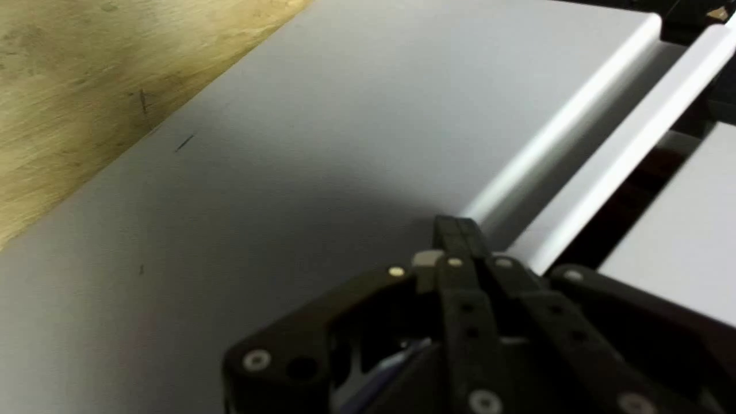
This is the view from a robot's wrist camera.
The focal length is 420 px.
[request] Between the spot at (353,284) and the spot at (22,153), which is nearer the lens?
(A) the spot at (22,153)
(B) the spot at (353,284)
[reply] (B) the spot at (353,284)
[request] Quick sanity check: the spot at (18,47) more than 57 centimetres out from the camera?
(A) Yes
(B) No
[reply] (B) No
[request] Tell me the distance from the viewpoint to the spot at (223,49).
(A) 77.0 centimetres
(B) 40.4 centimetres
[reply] (B) 40.4 centimetres
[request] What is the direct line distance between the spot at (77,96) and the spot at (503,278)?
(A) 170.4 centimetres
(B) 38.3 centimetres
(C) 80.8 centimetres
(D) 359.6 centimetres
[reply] (B) 38.3 centimetres
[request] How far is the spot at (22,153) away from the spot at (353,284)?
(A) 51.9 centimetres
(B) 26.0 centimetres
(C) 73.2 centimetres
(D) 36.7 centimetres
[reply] (D) 36.7 centimetres
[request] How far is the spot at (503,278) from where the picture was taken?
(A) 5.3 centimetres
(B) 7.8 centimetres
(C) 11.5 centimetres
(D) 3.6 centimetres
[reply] (C) 11.5 centimetres
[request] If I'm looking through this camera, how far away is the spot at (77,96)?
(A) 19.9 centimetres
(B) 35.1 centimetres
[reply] (B) 35.1 centimetres
